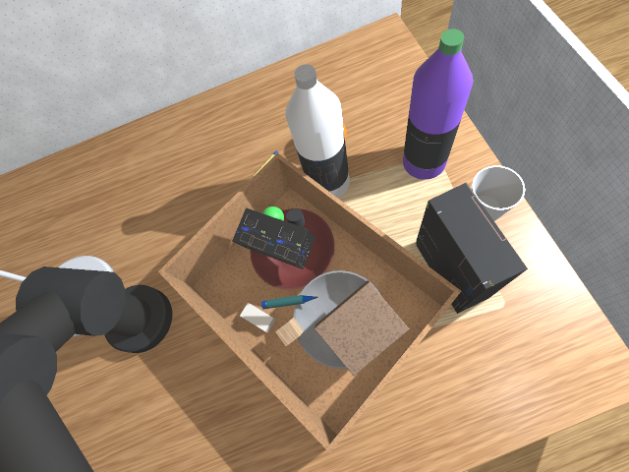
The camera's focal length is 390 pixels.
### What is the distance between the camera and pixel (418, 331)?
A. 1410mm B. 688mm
B.

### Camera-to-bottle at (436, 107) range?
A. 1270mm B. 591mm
B.

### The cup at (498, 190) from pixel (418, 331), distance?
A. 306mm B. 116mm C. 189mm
A.

